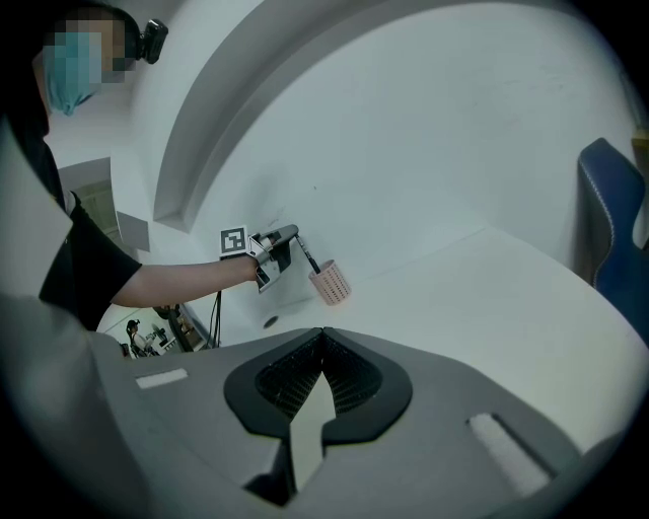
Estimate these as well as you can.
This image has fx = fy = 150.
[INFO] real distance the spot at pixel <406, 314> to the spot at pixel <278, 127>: 0.539 meters.
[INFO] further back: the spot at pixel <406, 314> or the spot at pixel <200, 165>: The spot at pixel <200, 165>.
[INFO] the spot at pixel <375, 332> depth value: 0.242 meters.
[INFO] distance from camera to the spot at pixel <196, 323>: 0.659 meters.
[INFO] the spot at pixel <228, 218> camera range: 0.529 meters.
